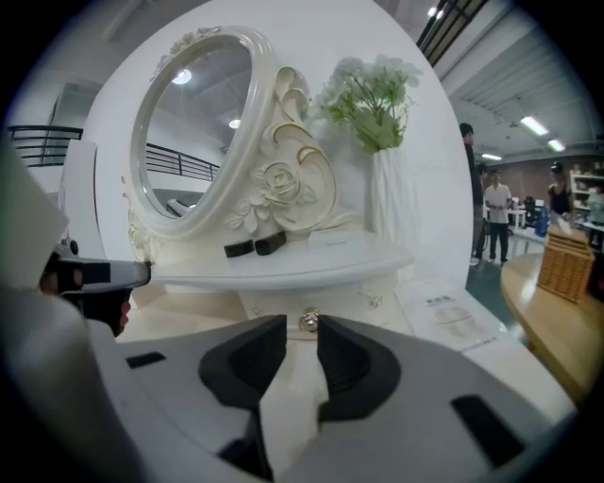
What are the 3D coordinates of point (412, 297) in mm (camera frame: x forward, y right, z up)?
(161, 149, -75)

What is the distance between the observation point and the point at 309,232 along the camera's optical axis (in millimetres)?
228

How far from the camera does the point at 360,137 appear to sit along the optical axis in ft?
0.560

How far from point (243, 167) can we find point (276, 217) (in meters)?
0.103

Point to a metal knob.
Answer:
(309, 322)

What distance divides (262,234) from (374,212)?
0.188m

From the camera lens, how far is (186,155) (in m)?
2.704

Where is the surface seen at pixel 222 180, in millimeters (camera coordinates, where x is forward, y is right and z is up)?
(214, -143, 109)

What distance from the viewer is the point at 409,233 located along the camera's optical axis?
6.74 inches

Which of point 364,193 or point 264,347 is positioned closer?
point 264,347

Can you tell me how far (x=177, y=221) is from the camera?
9.78 inches

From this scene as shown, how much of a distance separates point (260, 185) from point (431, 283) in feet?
1.046

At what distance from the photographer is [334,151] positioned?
0.221 m

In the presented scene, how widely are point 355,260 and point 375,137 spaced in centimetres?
17.8

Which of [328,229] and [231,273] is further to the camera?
[328,229]

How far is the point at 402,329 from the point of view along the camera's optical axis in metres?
0.123

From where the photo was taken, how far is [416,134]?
0.633 ft

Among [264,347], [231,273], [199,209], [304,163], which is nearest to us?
[264,347]
